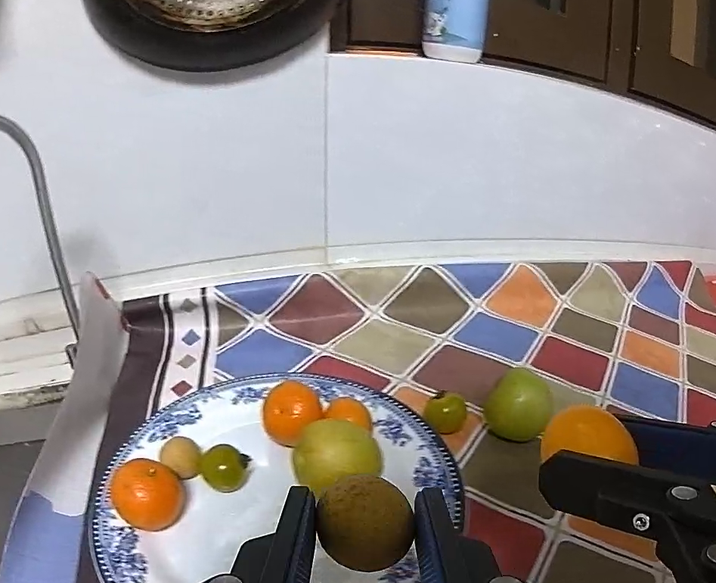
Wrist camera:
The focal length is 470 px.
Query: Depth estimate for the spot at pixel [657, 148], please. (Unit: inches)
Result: ~19.5 inches
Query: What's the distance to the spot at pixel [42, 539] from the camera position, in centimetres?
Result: ~20.9 centimetres
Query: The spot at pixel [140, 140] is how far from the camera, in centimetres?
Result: ~36.4 centimetres
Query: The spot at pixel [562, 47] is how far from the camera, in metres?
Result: ~0.484 metres
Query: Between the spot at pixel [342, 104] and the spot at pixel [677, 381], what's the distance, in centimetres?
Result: ~40.7 centimetres
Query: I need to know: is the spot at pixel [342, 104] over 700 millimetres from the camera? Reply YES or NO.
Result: NO
